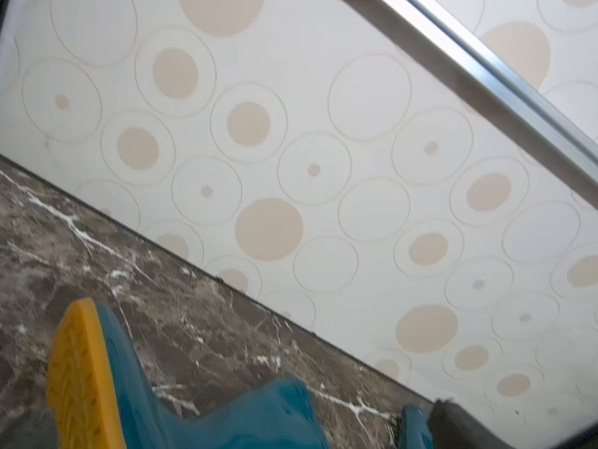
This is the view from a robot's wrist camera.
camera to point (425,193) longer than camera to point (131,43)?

Yes.

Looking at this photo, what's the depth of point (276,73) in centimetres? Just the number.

46.9

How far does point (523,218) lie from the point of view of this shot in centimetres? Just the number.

60.8

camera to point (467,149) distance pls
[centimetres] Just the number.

54.6

